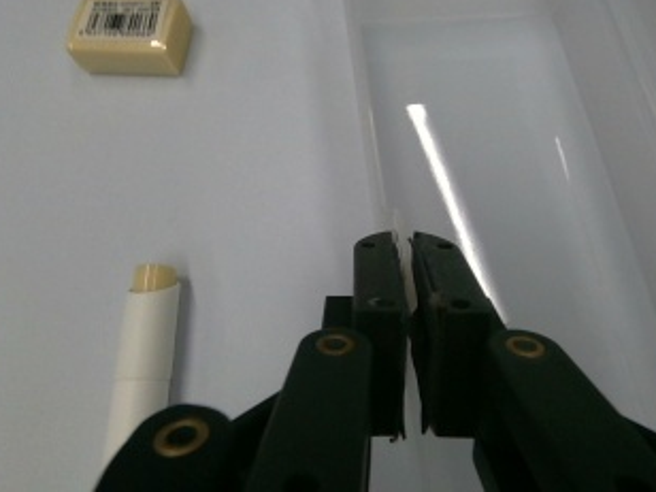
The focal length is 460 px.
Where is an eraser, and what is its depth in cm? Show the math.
Location: (128, 35)
Edges: (69, 33), (190, 37)
Apparent size = √((190 − 69)² + (37 − 33)²) = 121 px
Actual size ≈ 3.6 cm
Distance = focal length × actual size ÷ apparent size = 460 × 3.6 ÷ 121 = 13.7 cm
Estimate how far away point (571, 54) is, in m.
0.146
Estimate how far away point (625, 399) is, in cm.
10.4
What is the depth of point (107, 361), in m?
0.120
